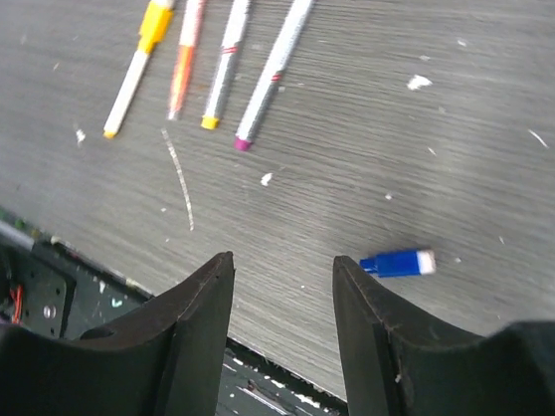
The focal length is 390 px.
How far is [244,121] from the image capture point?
0.820 feet

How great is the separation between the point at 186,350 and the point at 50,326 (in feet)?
1.142

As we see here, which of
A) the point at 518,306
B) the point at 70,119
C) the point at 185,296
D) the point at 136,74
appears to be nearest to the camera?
the point at 185,296

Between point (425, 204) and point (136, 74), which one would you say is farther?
point (136, 74)

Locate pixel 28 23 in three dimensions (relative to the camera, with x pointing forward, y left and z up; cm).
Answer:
(36.9, 23.1, 17.1)

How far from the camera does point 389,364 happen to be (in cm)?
6.7

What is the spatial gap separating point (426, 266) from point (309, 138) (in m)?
0.100

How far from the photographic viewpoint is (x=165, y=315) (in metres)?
0.087

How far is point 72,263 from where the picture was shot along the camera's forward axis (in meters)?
0.353

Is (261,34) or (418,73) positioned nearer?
(418,73)

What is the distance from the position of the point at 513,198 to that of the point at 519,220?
1.1 cm

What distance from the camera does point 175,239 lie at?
0.294 m

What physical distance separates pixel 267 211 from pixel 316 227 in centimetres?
3.6

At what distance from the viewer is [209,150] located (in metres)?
0.275

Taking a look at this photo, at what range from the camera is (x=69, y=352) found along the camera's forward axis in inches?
1.68

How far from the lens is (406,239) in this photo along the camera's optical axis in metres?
0.213

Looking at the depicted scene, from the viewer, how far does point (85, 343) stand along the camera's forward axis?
0.061m

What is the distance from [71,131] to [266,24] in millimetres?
205

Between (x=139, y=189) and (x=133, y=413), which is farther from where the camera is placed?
(x=139, y=189)

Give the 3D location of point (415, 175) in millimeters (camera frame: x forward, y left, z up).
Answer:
(210, -75, 17)

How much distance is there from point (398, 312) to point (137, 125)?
27.3 cm

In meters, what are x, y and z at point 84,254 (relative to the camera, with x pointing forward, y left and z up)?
(0.347, 0.170, -0.041)

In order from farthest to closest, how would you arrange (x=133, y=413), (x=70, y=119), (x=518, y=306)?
1. (x=70, y=119)
2. (x=518, y=306)
3. (x=133, y=413)
